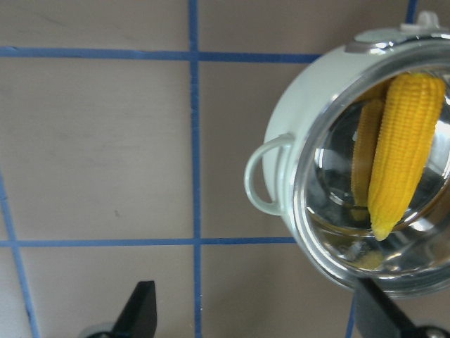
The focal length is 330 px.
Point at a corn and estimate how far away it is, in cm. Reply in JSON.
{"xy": [415, 98], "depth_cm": 28.7}
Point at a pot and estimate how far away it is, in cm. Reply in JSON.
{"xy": [305, 155], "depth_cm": 26.6}
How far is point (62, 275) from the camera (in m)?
0.44
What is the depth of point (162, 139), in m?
0.38
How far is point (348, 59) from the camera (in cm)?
25.7
